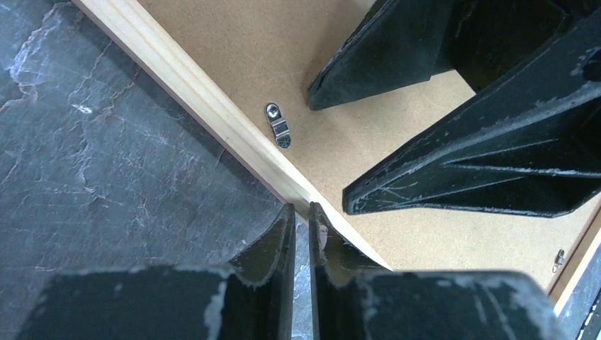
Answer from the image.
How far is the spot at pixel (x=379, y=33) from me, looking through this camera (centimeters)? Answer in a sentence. Along the camera's viewing axis, the spot at pixel (x=379, y=33) is 12.7 cm out.
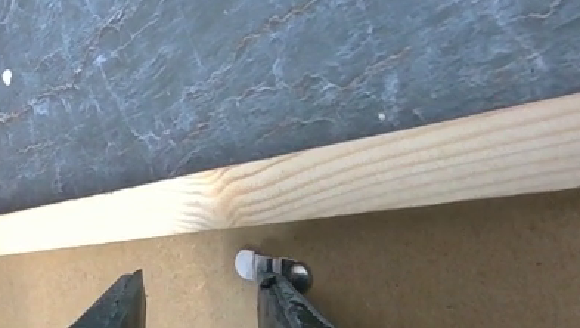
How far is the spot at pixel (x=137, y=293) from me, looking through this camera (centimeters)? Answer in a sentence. Along the camera's viewing axis, the spot at pixel (x=137, y=293) is 12.6 cm out.
